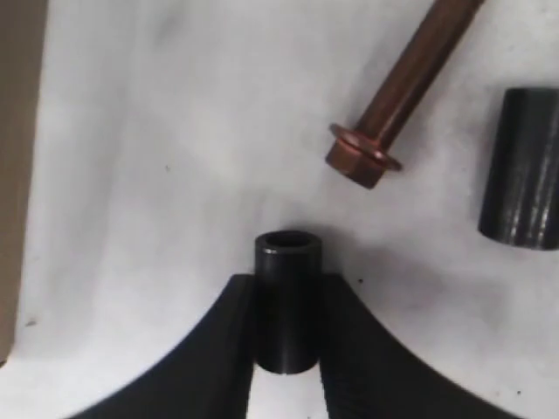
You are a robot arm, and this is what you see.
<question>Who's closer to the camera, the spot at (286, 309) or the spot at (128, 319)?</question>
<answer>The spot at (286, 309).</answer>
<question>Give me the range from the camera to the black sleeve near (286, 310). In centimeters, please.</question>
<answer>10.6 cm.</answer>
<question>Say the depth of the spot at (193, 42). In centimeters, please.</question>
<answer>11.9 cm.</answer>
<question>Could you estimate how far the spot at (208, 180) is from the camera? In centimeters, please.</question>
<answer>12.5 cm.</answer>
